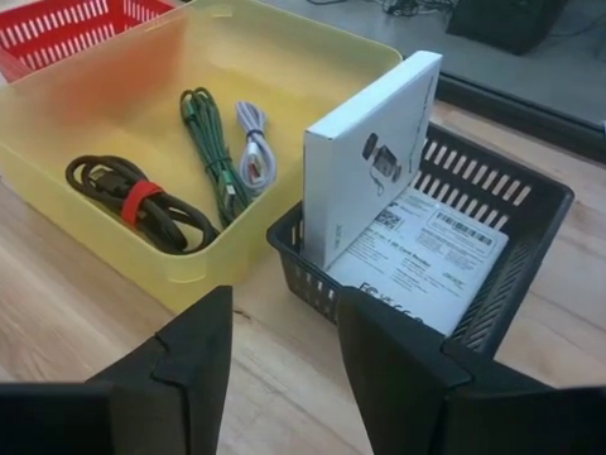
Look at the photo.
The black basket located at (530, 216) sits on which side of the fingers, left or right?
That's right.

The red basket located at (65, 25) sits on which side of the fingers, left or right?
That's left.

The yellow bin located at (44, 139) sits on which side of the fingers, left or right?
That's left.

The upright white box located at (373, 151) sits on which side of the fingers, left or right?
That's right.

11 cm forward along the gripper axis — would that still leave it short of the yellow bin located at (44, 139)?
yes

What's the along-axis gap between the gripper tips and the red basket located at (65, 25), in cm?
33.5 cm forward.

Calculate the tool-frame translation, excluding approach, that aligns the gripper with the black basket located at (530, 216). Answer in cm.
The gripper should go 16.4 cm right and 2.5 cm down.

